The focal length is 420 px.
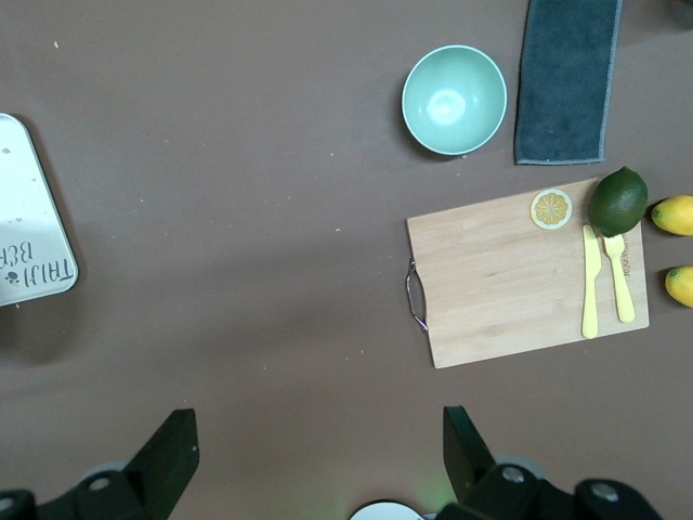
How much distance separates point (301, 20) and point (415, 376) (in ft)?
1.772

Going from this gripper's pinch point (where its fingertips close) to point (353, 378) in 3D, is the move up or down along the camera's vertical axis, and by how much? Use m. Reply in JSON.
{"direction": "down", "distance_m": 0.124}

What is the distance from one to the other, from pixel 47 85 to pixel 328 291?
1.616ft

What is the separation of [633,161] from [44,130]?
2.758ft

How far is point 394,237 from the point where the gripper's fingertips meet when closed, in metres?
0.468

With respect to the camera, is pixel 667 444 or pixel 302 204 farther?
pixel 667 444

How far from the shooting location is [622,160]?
1.932ft

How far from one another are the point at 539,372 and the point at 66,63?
824mm

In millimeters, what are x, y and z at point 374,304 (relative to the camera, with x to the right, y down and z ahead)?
(38, 65, 634)

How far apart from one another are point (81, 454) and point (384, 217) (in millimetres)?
634

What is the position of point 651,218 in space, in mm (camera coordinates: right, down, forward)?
(438, -63, 602)

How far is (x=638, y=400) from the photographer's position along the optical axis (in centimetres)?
65.4

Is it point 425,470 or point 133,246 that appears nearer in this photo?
point 133,246

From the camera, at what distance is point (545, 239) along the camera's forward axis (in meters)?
0.603

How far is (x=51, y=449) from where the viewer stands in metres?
0.690

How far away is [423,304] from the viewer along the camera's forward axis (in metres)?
0.630

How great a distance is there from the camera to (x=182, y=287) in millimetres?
634

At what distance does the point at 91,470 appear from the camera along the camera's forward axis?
69.5 cm

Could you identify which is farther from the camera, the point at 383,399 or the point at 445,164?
the point at 383,399

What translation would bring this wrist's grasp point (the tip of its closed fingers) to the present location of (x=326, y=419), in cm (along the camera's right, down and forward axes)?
(-2.5, 19.4, 50.8)

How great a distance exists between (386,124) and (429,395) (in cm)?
41.8

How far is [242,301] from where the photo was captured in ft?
2.090

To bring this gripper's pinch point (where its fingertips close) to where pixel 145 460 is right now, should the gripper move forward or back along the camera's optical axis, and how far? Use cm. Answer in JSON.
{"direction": "back", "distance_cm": 4.9}

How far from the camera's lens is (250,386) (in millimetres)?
663

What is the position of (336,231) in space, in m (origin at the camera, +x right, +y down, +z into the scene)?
(-0.019, -0.044, 0.614)
